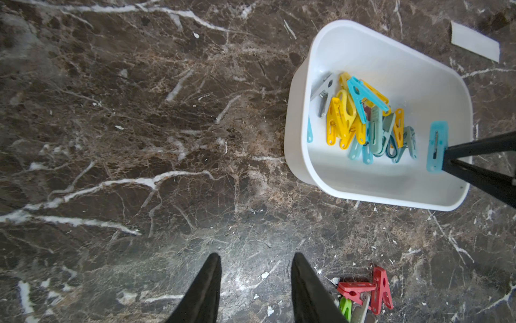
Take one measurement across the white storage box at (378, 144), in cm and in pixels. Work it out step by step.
Physical size ≈ 16.2 cm
Opposite edges: (371, 201), (391, 39)
Apparent size = sqrt((391 - 371)^2 + (201 - 39)^2) = 163 px
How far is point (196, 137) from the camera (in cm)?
19.3
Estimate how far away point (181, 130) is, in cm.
18.9
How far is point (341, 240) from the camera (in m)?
0.243
